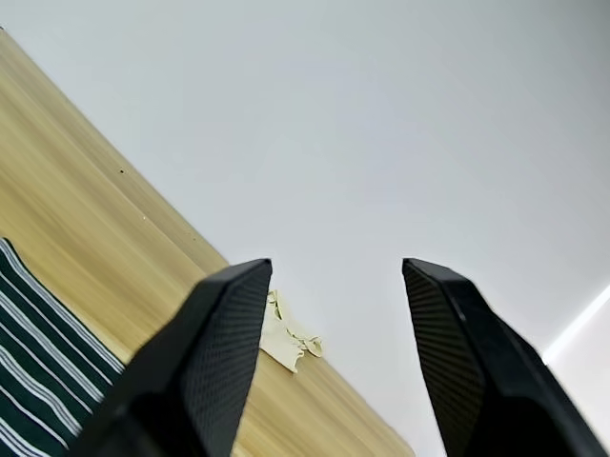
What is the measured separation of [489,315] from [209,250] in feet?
1.940

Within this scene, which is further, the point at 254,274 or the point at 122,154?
the point at 122,154

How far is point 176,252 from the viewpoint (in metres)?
0.520

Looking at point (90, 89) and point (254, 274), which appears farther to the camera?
point (90, 89)

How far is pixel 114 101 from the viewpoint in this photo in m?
0.553

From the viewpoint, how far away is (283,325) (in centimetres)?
63.1

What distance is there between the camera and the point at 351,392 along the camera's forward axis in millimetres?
689

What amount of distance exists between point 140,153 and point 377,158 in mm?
484

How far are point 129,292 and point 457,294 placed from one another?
1.245ft

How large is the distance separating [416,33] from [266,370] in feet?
2.360

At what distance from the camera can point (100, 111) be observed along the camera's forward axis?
554 millimetres

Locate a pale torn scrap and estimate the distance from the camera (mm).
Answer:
[286,337], 620 mm

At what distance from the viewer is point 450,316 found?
0.211 feet

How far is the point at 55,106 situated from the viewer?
51.5cm

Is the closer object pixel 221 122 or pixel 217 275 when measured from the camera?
pixel 217 275

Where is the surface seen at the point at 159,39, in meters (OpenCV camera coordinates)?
(-0.281, -0.382, 0.540)

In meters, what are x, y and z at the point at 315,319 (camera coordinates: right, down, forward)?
(0.014, 0.172, 0.653)

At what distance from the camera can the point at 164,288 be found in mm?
415
